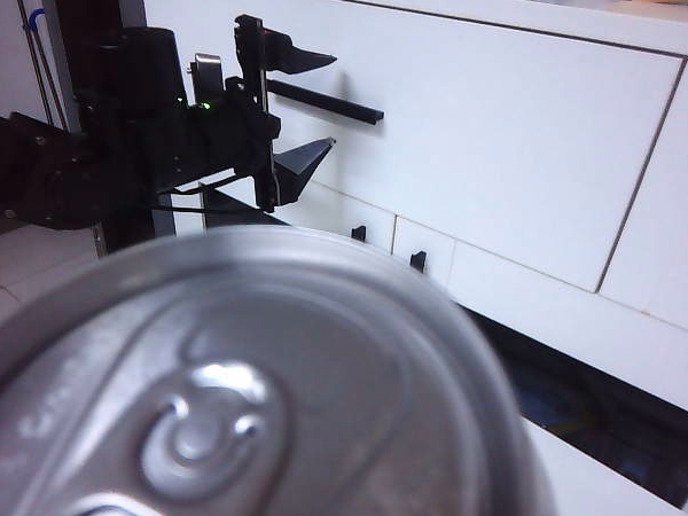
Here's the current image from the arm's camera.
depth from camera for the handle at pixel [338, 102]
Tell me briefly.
Along the camera's viewing axis, the handle at pixel [338, 102] is 51.2 centimetres out.
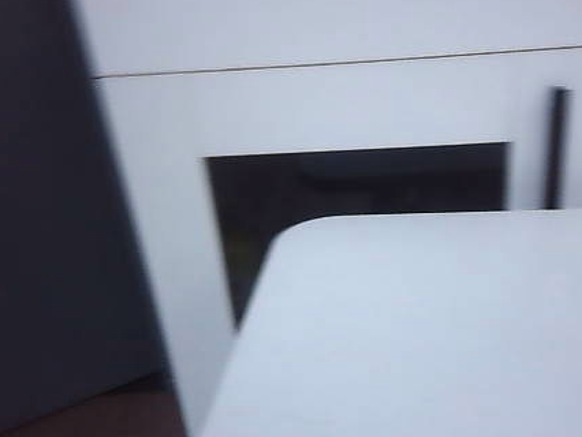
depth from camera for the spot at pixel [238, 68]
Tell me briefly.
Along the camera's viewing axis, the spot at pixel [238, 68] is 50.2 centimetres out.
